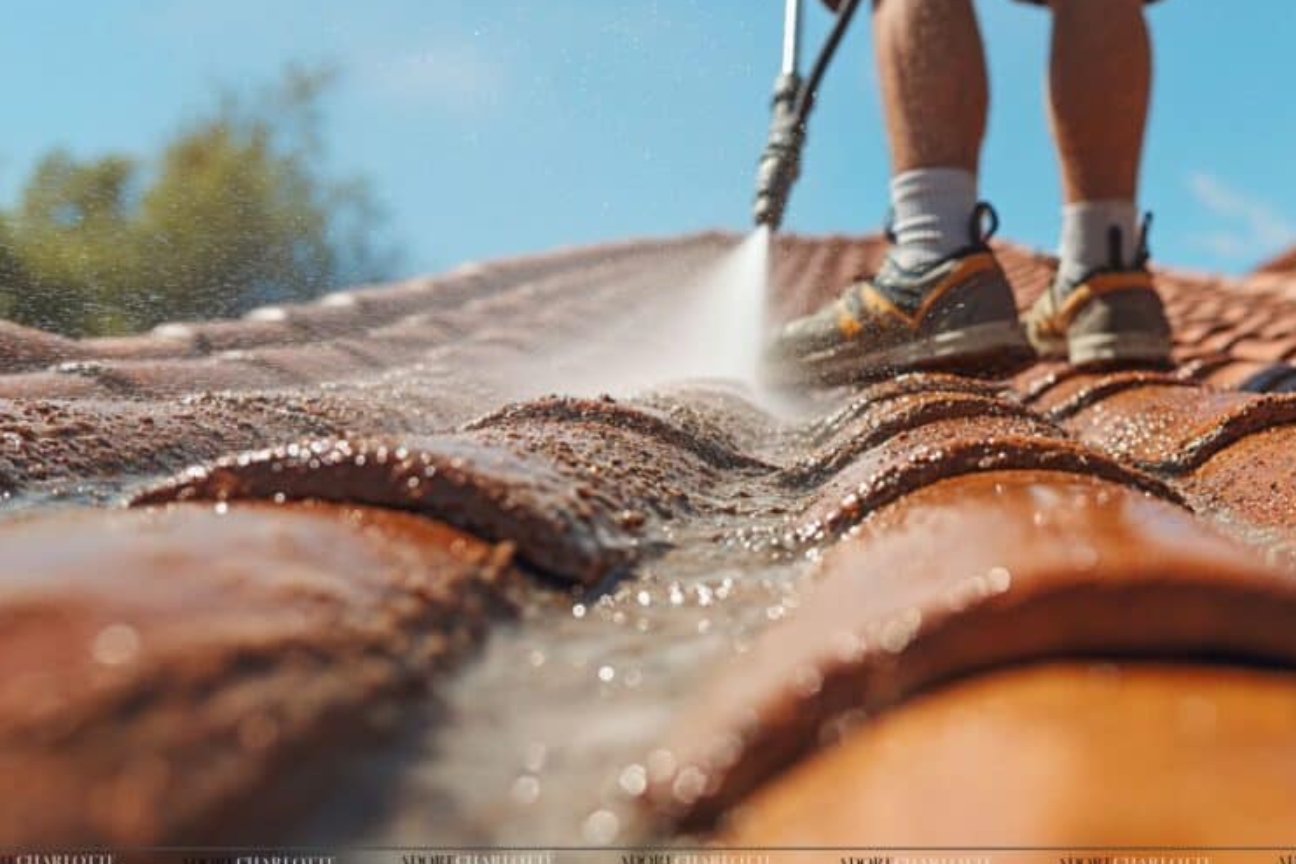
What is the distance between the camera and the white sock at (931,215) in m? Leave out the unit. -> 1.59
Please determine how far apart the shoe sole at (931,355) and the white sock at (931,215) are. Report lengths in m. Leave out the unit. -> 0.15
Point (68,693) nearer to the lens than the shoe sole at (931,355)? True or false? -> true
